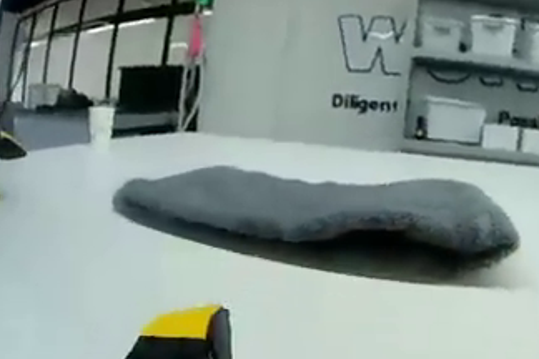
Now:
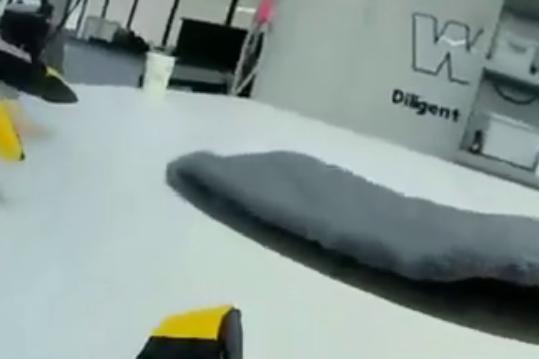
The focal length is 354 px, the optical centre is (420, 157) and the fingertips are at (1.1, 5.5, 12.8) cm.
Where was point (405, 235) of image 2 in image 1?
[297, 210]
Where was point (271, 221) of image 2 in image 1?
[194, 220]
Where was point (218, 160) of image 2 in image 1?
[150, 183]
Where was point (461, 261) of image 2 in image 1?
[333, 221]
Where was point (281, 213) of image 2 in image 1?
[199, 212]
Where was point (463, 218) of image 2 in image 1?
[361, 190]
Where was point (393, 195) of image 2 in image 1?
[303, 184]
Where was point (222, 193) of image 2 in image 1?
[156, 209]
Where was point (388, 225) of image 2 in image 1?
[287, 206]
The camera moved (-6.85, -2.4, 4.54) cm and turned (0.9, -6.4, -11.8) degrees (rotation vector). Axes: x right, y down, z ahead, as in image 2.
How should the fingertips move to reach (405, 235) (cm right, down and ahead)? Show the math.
In image 1: (297, 210)
Lens distortion: too large to triangulate
Depth ≈ 24.1 cm
Right of the camera = (x − centre x) × depth / focal length = (405 − 420) × 24.1 / 354 = -1.0 cm
Down from the camera = (y − centre y) × depth / focal length = (235 − 157) × 24.1 / 354 = 5.3 cm
Offset = (right, down, depth) − fingertips = (-1.0, 5.3, 24.1) − (1.1, 5.5, 12.8) = (-2.1, -0.2, 11.3) cm
Between the fingers? no
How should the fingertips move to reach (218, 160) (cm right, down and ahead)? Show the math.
In image 1: (150, 183)
Lens distortion: too large to triangulate
Depth ≈ 26.5 cm
Right of the camera ≈ -17.1 cm
Down from the camera ≈ 0.2 cm
Offset = (right, down, depth) − fingertips = (-17.1, 0.2, 26.5) − (1.1, 5.5, 12.8) = (-18.2, -5.3, 13.7) cm
Between the fingers? no
